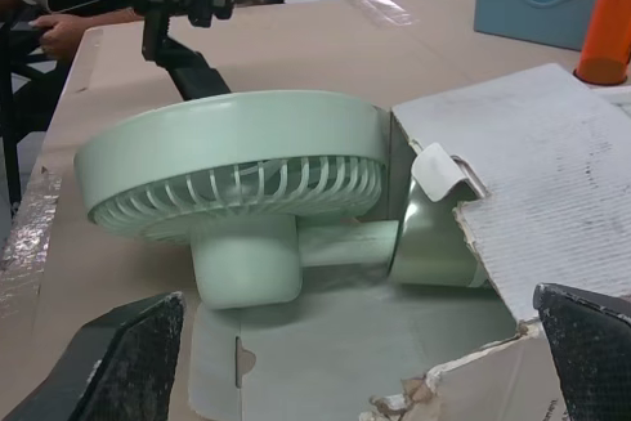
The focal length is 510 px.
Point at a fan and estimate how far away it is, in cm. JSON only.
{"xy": [249, 178], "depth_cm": 18.2}
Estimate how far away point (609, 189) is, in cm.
17.1
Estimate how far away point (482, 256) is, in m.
0.150
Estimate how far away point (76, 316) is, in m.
0.252
